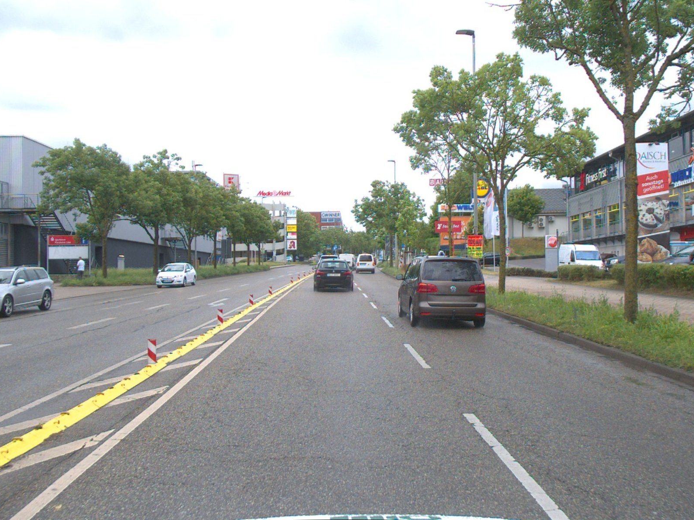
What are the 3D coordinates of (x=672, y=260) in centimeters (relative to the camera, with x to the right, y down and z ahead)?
(1249, 1, 2684)

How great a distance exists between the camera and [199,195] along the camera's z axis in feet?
178

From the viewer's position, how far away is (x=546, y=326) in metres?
15.4

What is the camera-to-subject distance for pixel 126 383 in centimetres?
851

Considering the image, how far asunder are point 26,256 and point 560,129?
48161 mm

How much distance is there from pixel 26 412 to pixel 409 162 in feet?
87.0

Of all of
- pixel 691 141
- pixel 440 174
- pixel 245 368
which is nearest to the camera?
pixel 245 368

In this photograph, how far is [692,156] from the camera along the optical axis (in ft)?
174

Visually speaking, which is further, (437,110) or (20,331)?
(437,110)

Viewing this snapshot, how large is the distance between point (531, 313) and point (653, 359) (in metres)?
7.26

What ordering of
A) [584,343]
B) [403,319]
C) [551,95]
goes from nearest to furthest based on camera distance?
[584,343] → [403,319] → [551,95]

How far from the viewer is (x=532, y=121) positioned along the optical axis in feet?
70.3

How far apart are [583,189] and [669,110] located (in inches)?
2794

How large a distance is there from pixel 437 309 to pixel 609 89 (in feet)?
18.0

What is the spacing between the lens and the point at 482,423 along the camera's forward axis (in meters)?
6.69

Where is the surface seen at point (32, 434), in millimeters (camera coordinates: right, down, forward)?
(-2842, 1507, 6349)

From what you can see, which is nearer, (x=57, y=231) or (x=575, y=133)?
(x=575, y=133)

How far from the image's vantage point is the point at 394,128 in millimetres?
23912

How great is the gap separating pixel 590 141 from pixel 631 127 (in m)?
10.5

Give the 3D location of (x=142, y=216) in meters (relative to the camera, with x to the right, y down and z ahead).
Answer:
(-14.78, -2.96, 50.58)

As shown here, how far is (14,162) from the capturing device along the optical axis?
57.3 meters

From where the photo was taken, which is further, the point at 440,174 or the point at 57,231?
the point at 57,231

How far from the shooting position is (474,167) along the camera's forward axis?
1033 inches
